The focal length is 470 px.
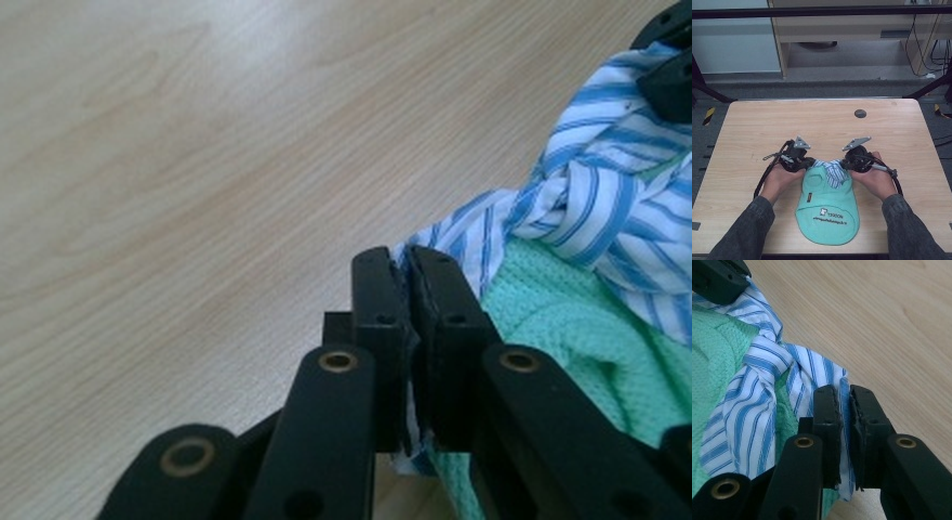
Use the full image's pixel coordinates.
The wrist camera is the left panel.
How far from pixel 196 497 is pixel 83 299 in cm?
11.5

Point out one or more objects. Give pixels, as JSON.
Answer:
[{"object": "green mesh", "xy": [584, 336]}]

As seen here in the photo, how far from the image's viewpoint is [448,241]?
0.097 m

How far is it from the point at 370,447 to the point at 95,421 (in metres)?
0.105

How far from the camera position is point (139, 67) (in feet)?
0.609

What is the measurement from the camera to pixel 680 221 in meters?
0.112

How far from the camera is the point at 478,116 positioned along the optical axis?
6.98 inches

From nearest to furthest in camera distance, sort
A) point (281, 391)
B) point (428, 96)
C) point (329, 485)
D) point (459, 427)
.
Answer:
1. point (329, 485)
2. point (459, 427)
3. point (281, 391)
4. point (428, 96)

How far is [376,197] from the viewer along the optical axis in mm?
161

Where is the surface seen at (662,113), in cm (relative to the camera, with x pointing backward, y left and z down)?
(-12.5, -8.6, -4.0)

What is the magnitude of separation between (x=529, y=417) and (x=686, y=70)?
0.360ft

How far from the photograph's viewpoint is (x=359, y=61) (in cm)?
18.8

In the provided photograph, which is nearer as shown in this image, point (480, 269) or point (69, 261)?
point (480, 269)

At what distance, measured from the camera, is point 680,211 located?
11.5cm

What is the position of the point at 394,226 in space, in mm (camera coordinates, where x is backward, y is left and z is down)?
(-157, -16, -11)

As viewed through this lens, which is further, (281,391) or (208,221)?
(208,221)

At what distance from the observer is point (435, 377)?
0.075m

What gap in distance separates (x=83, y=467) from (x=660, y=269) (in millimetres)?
152
